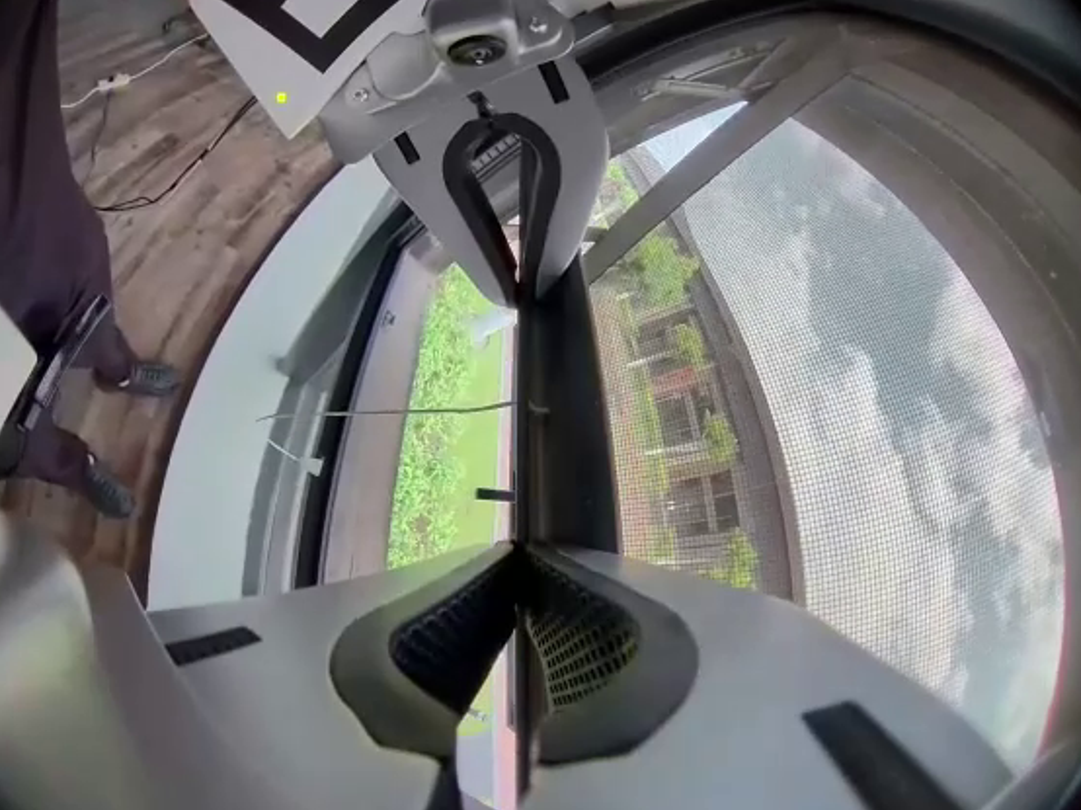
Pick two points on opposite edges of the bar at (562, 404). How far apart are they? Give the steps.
True span ≈ 3.9 cm
Edges: (520, 404), (603, 404)
Span in pixels = 603 - 520 = 83 px
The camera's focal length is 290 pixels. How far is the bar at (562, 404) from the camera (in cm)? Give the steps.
Distance = focal length × true span / span in pixels = 290 × 3.9 / 83 = 13.6 cm
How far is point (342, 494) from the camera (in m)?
0.31
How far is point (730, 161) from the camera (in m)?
0.30
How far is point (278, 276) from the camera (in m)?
0.94
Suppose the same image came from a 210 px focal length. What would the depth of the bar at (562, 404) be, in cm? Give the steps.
Distance = focal length × true span / span in pixels = 210 × 3.9 / 83 = 9.9 cm
